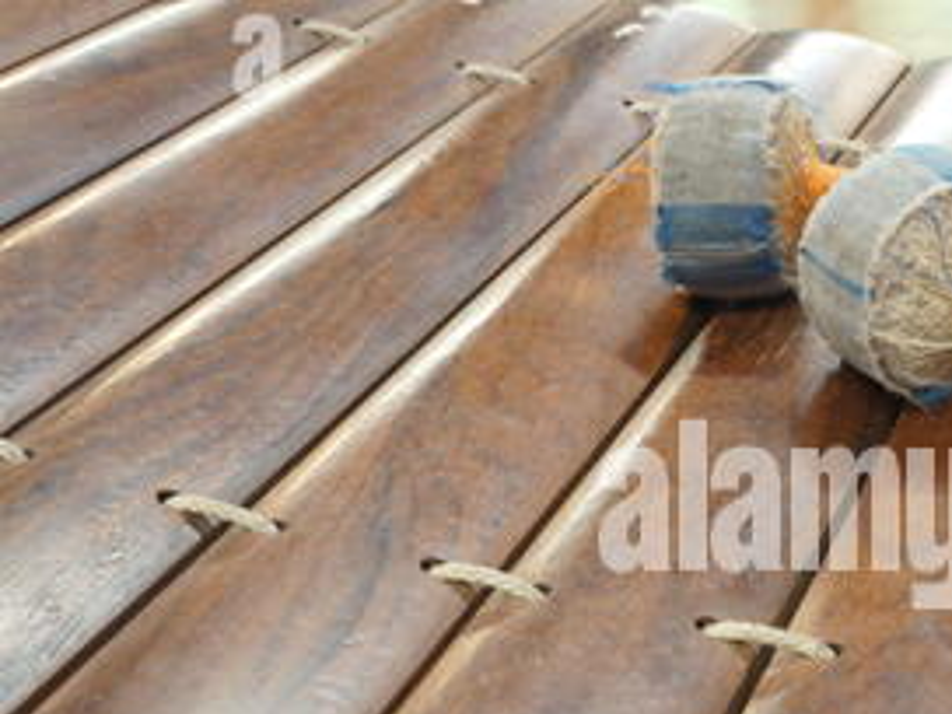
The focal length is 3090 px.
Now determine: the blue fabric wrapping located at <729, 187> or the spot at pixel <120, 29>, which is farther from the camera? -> The spot at pixel <120, 29>.
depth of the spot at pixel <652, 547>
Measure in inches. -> Roughly 21.2 in.
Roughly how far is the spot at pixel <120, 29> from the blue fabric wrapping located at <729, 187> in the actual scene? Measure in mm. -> Roughly 183 mm.
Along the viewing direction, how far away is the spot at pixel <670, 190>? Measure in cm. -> Roughly 60.6 cm.
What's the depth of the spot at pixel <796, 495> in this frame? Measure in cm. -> Roughly 55.4 cm.
